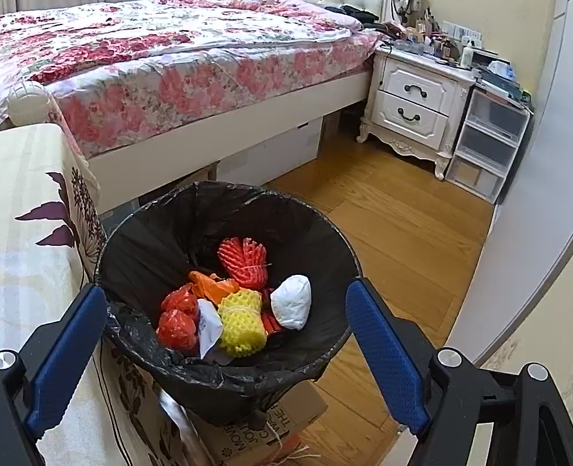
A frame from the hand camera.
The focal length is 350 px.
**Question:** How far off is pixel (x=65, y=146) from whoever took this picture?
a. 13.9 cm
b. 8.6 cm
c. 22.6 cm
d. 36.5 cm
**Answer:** d

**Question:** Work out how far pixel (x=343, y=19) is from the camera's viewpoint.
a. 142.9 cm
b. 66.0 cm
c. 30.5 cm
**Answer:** a

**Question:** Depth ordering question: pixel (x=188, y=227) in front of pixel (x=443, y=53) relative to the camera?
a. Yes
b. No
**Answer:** a

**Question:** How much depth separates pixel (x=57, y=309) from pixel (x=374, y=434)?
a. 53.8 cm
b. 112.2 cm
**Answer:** a

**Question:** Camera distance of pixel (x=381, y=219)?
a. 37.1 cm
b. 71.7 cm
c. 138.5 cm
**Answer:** c

